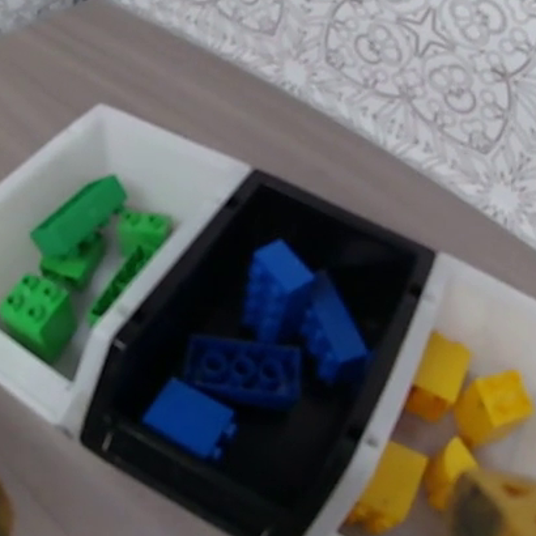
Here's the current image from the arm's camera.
**After trading the spots of the square green lego at (37, 315) and the blue lego at (182, 415), which way would the square green lego at (37, 315) have moved in the picture, right or left?**
right

**Sweeping across the picture rightward, which of the blue lego at (182, 415) or the yellow lego at (390, 494) gets touched last?**
the yellow lego

**To widen the gap between the yellow lego at (390, 494) and the square green lego at (37, 315) by nudging only the square green lego at (37, 315), which side of the square green lego at (37, 315) do you touch, left or right, in the camera's view?**
right

